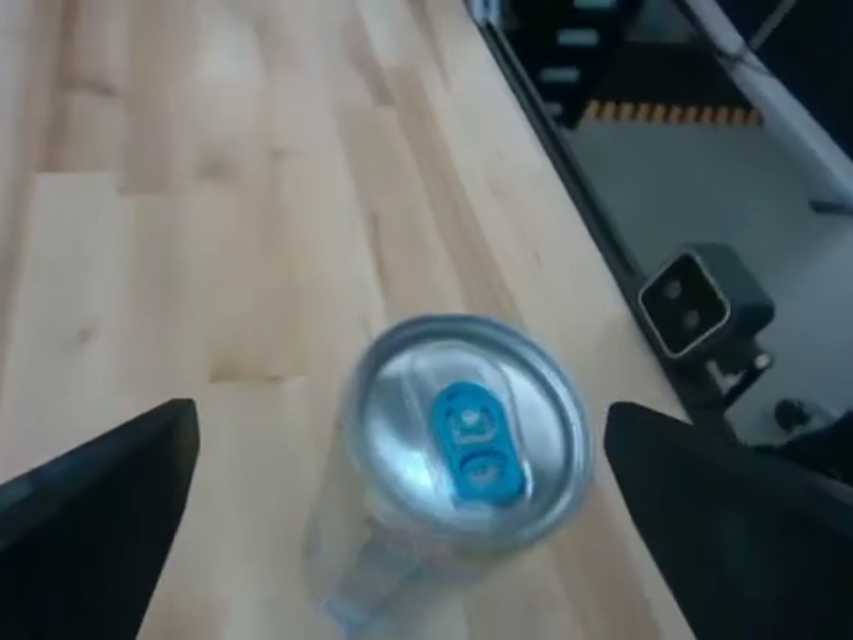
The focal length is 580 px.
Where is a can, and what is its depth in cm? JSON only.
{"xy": [459, 461], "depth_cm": 11.2}
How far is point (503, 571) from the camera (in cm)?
23.2
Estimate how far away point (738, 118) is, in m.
2.094
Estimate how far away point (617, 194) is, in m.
1.751
